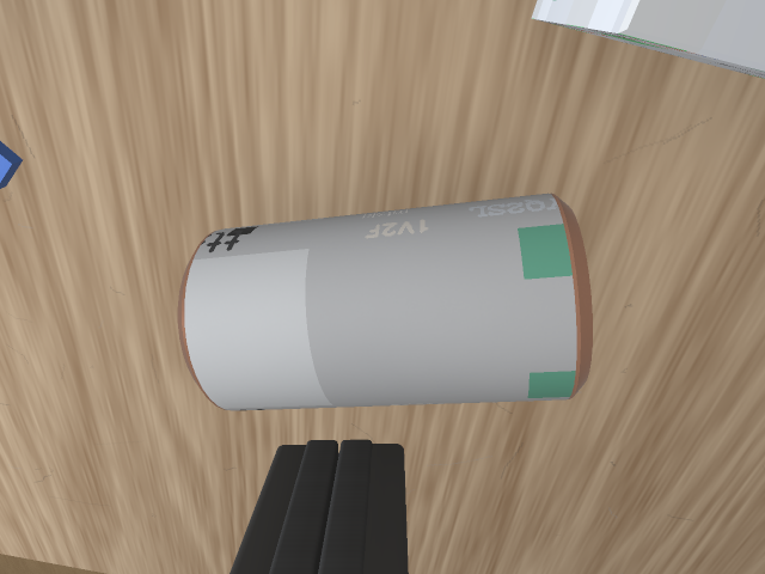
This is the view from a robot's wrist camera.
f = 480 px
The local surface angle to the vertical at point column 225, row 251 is 17 deg.
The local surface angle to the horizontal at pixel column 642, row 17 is 0 deg.
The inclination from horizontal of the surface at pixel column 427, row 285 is 41 deg.
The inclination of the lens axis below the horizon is 59 deg.
